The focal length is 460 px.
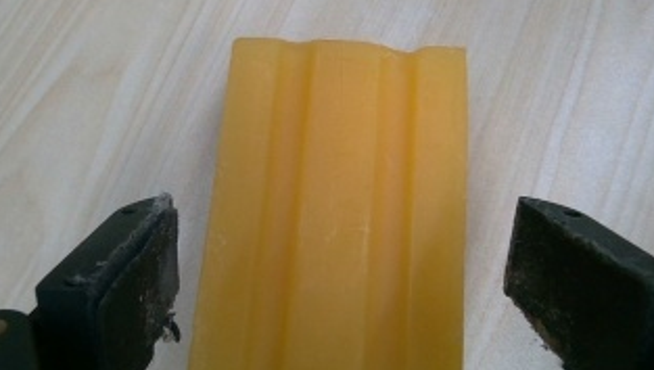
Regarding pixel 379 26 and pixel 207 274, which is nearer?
pixel 207 274

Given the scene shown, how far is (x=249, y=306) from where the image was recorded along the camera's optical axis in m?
0.117

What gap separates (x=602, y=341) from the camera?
7.4 centimetres

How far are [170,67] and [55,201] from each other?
64 mm

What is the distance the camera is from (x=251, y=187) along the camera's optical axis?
0.125 meters

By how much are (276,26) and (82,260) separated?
12.9cm

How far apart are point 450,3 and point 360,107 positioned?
0.073 meters

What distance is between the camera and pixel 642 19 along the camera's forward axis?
17.1 centimetres

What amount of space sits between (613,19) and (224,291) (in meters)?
0.167

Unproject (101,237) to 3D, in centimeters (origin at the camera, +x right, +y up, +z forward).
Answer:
(-3.9, -0.9, 7.6)

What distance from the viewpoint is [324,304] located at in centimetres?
11.8

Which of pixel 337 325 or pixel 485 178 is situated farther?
pixel 485 178

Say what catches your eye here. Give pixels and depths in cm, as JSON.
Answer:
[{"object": "yellow ridged block", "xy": [335, 228], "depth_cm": 12.3}]

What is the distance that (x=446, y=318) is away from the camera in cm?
11.7

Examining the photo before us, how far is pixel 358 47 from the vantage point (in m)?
0.136

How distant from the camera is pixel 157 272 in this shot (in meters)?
0.083

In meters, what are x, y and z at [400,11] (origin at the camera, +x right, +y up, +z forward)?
(0.027, 0.065, 0.174)

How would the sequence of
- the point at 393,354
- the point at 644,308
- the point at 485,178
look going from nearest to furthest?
the point at 644,308, the point at 393,354, the point at 485,178
